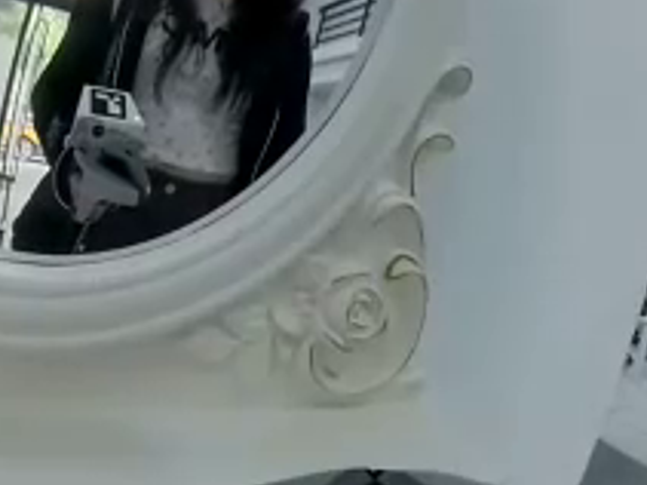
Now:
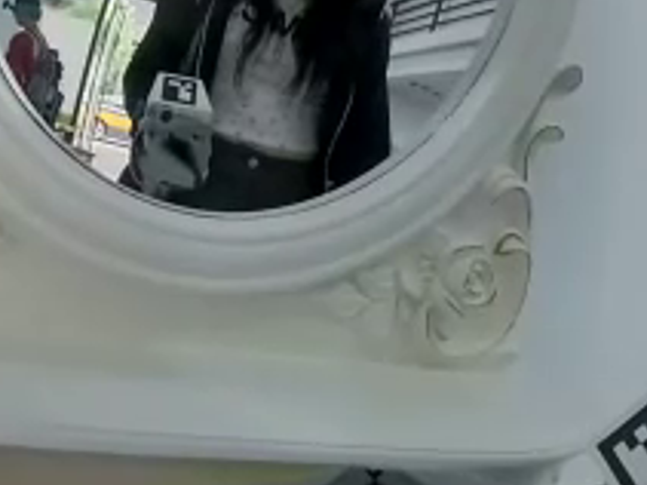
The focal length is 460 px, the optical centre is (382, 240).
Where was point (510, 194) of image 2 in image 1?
[395, 213]
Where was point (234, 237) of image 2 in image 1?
[76, 286]
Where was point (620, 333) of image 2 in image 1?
[540, 345]
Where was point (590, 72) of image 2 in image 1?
[481, 73]
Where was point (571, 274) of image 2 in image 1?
[477, 292]
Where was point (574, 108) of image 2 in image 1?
[465, 113]
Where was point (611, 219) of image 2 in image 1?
[518, 229]
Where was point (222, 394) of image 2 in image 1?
[70, 463]
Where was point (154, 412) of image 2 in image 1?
out of view
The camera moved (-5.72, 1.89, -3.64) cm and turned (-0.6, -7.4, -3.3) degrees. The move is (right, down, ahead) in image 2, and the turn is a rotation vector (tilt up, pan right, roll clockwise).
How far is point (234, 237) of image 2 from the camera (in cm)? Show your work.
Same point in image 1: (76, 286)
Lens distortion: too large to triangulate
Depth by eye: about 32.0 cm
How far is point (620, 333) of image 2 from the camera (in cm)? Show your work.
Same point in image 1: (540, 345)
Lens distortion: too large to triangulate
Depth by eye: about 60.0 cm
